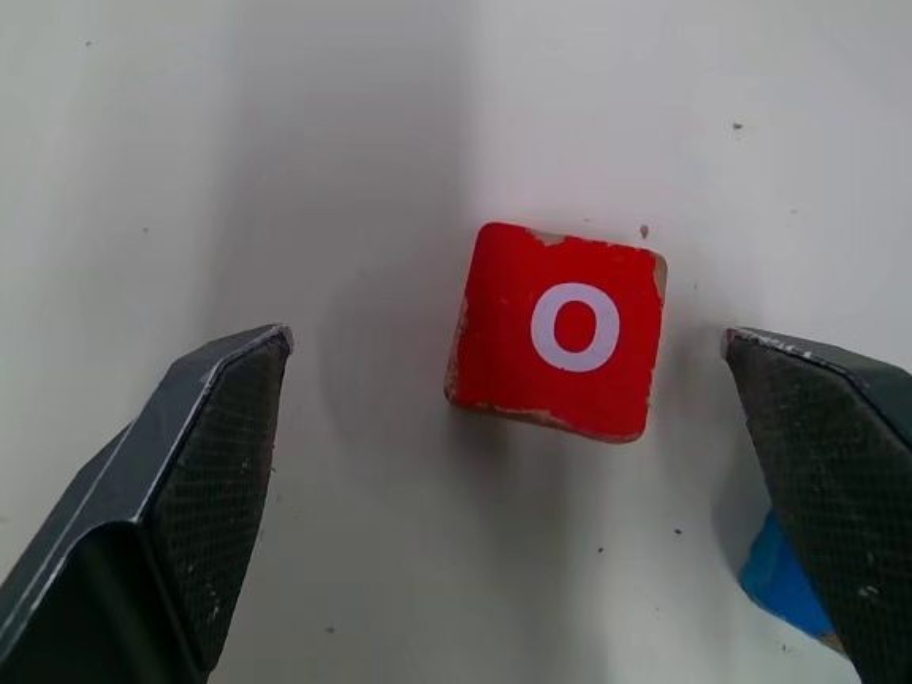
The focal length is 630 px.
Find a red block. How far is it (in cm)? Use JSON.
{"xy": [554, 347], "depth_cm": 9.9}
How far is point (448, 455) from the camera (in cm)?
10.6
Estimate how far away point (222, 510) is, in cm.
7.1
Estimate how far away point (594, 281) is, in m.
0.102
